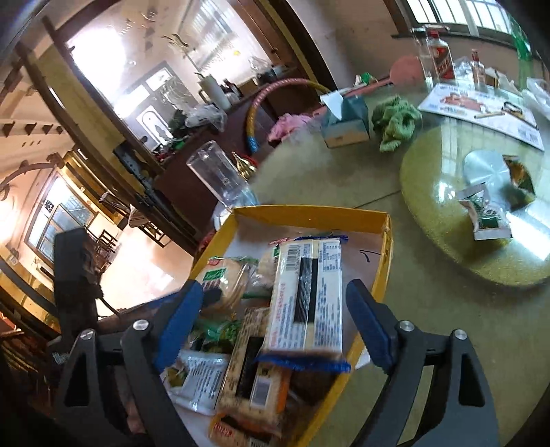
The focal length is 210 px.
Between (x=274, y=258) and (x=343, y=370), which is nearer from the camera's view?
(x=343, y=370)

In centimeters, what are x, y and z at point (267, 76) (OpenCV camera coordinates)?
(-3.9, -99.4, 114.8)

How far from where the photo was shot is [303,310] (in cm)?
14.2

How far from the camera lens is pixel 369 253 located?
0.20m

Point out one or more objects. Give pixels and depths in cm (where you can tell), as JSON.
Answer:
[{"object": "tall clear glass", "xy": [220, 179]}, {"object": "glass turntable", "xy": [447, 237]}, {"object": "round cracker pack", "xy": [223, 279], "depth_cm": 22.1}, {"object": "rectangular blue-edged cracker pack", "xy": [309, 295], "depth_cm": 14.9}, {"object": "tissue box", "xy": [345, 122], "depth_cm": 32.1}, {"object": "yellow box", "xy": [309, 214], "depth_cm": 24.0}]

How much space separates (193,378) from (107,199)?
2.52m

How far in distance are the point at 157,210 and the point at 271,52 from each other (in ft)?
4.64

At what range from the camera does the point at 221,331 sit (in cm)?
19.5

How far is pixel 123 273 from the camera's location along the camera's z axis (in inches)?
99.88

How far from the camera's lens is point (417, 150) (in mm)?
270

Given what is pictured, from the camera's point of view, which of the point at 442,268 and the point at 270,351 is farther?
the point at 442,268

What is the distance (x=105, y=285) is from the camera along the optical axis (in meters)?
2.73

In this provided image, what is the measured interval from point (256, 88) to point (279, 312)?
1404 millimetres

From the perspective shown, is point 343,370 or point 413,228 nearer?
point 343,370

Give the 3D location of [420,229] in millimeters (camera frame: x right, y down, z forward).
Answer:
(177, 3, 209)

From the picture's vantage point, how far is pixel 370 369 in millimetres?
157

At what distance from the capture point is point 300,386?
0.13m

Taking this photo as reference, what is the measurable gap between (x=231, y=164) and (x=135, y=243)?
10.968ft
